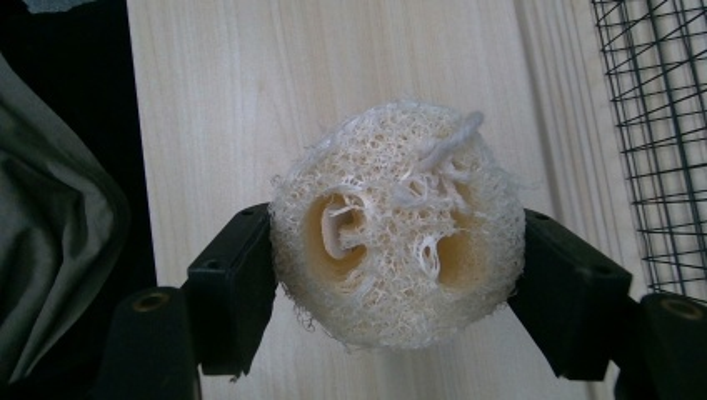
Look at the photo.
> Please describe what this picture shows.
Two black gripper fingers hold a pale, fibrous loofah above a light wood-grain surface, with dark fabric on the left and a black wire mesh on the right.
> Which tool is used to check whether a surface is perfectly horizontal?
A spirit level
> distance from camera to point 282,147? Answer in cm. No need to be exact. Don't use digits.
Nineteen centimetres.
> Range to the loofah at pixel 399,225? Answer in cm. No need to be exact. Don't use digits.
Seven centimetres.
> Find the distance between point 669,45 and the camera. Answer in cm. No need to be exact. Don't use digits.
Eighteen centimetres.
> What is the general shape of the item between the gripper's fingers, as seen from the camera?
It appears roughly round.
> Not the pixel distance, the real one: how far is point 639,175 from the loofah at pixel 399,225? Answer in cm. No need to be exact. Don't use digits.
Seventeen centimetres.
